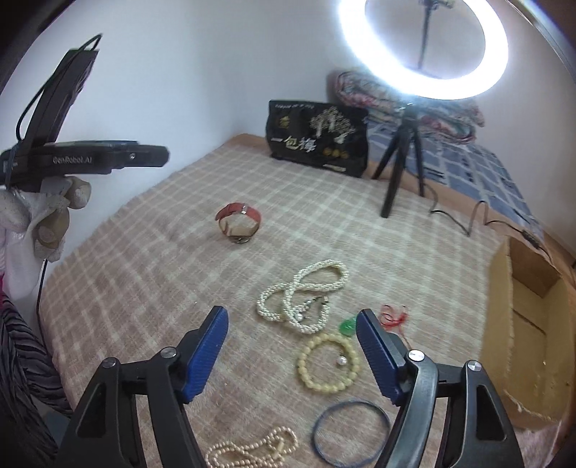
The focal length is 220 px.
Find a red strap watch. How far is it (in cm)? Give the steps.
Position in the image: (238, 234)
Edge pixels: (223, 207), (254, 234)
Size in pixels = √((254 − 223)² + (234 − 207)²) = 41 px
True size ≈ 5.8 cm
Distance = focal length × true size / size in pixels = 220 × 5.8 / 41 = 31.1 cm
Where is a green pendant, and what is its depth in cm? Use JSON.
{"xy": [346, 329], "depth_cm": 21.3}
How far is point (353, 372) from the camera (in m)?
0.180
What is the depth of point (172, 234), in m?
0.326
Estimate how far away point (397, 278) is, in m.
0.255
